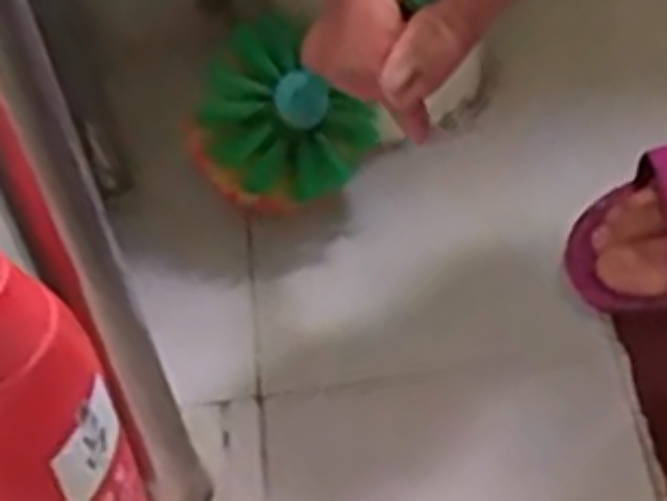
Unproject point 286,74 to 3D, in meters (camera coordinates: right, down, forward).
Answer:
(-0.022, -0.084, 0.612)

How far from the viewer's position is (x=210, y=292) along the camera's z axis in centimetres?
63.3

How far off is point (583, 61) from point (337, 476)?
339mm

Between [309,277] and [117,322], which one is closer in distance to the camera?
[117,322]

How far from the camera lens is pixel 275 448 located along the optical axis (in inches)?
21.59

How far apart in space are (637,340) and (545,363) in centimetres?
4.5

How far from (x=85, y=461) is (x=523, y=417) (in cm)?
23.0

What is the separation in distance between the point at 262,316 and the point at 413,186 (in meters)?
0.122

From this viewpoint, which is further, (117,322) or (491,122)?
(491,122)

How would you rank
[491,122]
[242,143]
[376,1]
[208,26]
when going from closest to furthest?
1. [376,1]
2. [242,143]
3. [491,122]
4. [208,26]

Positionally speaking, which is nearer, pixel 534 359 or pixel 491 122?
pixel 534 359

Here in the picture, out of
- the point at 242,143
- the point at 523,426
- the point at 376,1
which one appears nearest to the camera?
the point at 376,1

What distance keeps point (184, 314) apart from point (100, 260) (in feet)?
0.569

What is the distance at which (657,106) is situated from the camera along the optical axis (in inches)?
30.51

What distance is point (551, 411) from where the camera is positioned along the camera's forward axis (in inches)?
21.82

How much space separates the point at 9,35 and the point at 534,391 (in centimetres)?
28.6

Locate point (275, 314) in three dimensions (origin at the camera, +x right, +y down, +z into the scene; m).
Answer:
(-0.028, 0.031, 0.613)

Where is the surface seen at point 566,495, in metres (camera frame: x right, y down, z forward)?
(0.098, 0.103, 0.519)

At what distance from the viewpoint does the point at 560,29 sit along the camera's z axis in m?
0.757

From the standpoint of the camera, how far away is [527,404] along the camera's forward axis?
0.560m

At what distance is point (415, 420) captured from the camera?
22.20 inches

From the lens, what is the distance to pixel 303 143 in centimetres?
61.7

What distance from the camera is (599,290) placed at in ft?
1.968
